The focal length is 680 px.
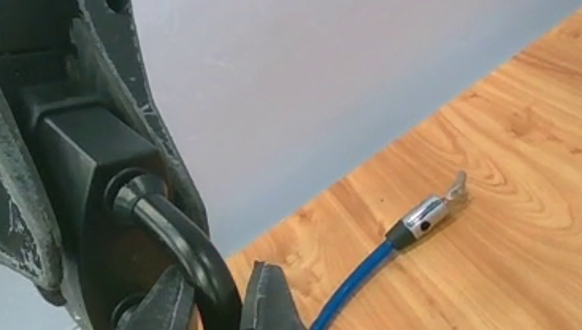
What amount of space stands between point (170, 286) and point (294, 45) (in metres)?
0.644

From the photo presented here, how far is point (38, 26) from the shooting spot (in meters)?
0.205

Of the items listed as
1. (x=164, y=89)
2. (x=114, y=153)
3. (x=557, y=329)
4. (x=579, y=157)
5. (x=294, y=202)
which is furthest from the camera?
(x=294, y=202)

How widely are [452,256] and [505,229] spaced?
0.050 metres

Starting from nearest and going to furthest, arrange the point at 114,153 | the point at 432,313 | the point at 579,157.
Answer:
the point at 114,153, the point at 432,313, the point at 579,157

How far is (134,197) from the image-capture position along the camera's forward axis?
141 millimetres

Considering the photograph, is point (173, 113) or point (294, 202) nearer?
point (173, 113)

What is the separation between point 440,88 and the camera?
82.9cm

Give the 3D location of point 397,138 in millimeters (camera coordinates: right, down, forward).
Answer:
(118, -29, 785)

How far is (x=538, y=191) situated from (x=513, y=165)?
4.5 centimetres

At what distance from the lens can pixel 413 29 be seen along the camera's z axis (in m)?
0.787

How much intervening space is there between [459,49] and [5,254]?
2.366ft

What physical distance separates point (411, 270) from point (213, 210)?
27.3cm

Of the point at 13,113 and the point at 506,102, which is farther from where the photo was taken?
the point at 506,102

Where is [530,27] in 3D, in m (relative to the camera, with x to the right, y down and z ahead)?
(0.281, -0.161, 0.835)

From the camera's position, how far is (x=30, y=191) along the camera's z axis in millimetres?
146

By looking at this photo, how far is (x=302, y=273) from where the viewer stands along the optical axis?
0.691 meters

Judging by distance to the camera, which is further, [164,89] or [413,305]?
[164,89]

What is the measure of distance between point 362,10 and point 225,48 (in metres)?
0.156

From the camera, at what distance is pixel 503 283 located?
0.563 m

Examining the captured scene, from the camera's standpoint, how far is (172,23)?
69.5 cm

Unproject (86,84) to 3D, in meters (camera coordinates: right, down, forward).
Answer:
(-0.059, -0.023, 0.194)

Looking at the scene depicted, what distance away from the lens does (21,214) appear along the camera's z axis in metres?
0.146
